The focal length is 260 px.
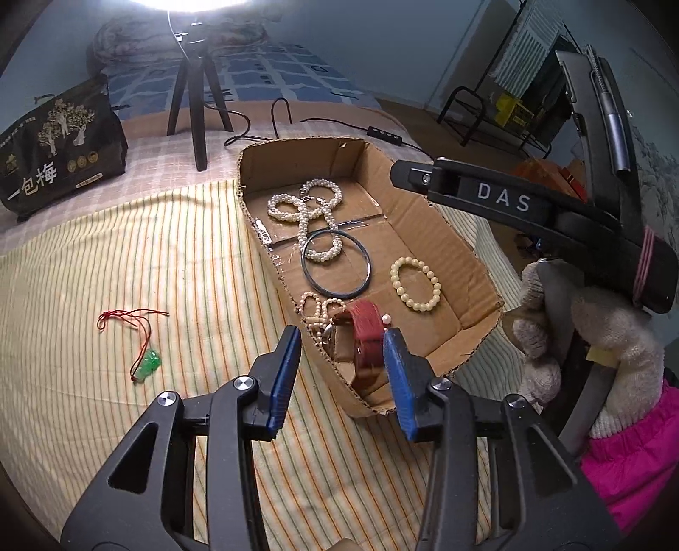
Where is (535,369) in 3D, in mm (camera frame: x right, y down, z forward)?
(112, 58, 111)

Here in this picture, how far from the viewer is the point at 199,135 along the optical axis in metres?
0.27

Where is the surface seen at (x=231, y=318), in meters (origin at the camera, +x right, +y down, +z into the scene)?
(-0.090, 0.041, 0.200)

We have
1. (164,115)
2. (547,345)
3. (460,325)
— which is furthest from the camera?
(164,115)

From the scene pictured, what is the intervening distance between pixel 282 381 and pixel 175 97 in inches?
15.88

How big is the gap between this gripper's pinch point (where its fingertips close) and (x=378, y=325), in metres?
0.04

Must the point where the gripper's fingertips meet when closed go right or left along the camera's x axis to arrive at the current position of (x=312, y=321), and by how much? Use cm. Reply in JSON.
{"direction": "left", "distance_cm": 2.2}

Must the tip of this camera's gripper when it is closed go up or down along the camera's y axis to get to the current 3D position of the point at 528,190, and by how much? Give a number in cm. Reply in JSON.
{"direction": "up", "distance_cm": 6.5}

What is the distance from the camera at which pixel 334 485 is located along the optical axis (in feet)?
0.49

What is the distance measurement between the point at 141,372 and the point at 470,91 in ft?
6.83

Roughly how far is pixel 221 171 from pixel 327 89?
0.51 metres

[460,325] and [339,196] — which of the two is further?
[339,196]

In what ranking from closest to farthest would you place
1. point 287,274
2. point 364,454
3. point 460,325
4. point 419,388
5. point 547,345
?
point 419,388 < point 547,345 < point 364,454 < point 287,274 < point 460,325

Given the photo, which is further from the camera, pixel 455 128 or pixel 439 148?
pixel 455 128

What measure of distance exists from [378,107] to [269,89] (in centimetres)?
29.5

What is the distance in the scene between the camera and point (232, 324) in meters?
0.20

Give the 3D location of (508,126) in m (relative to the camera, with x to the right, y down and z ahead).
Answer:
(1.363, -1.157, 1.572)

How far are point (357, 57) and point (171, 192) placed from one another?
1.71 m

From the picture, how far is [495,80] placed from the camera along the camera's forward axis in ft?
4.01

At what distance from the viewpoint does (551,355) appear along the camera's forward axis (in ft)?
0.35

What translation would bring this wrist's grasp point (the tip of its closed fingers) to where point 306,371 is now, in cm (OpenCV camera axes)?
(-2.7, 4.7, 6.5)

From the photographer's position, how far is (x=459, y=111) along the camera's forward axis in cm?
185.8

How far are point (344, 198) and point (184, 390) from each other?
0.27 metres

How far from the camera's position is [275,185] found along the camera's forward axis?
0.940ft

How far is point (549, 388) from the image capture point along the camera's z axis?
99mm

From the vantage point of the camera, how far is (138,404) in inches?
5.34
